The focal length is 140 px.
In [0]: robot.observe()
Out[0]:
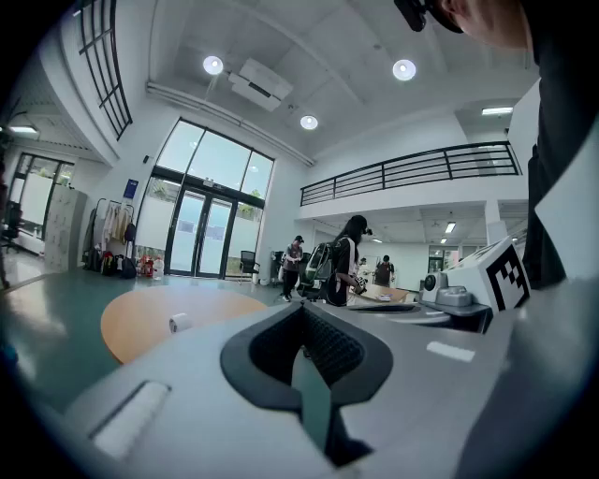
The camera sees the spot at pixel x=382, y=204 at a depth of 9.5 feet.
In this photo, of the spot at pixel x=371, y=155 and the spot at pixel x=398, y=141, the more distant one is the spot at pixel x=371, y=155.
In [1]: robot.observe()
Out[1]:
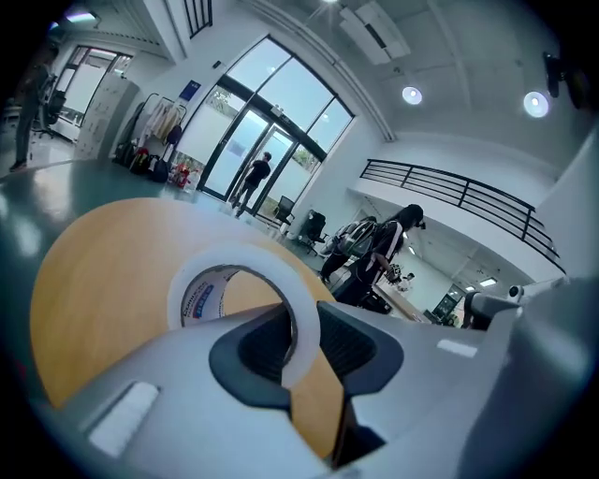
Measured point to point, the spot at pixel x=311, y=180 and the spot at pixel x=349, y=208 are 5.4 feet apart.
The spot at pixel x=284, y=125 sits 9.7 feet from the camera.
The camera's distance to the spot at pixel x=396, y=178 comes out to 10.5 feet.
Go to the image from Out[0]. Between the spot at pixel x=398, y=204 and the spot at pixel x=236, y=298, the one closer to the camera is the spot at pixel x=236, y=298.
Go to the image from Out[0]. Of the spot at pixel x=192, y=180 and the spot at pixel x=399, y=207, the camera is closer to the spot at pixel x=399, y=207.
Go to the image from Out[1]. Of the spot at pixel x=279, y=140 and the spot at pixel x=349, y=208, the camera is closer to the spot at pixel x=279, y=140.
